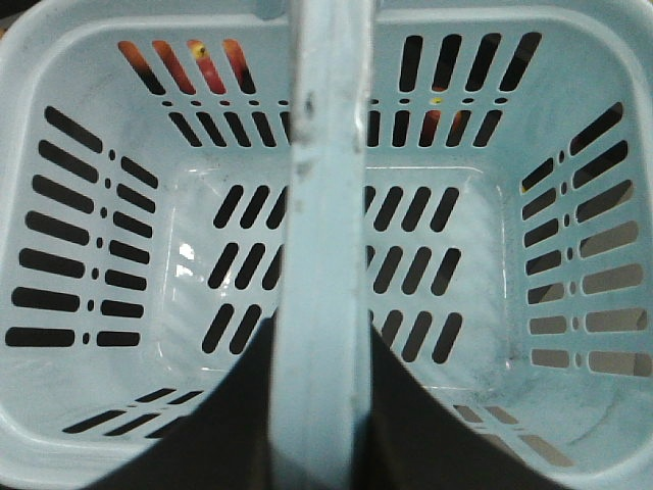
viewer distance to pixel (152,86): 0.27 meters
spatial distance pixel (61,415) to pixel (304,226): 0.19 meters
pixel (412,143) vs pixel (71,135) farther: pixel (412,143)
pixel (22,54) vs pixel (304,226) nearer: pixel (304,226)
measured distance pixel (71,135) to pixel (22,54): 0.05 meters
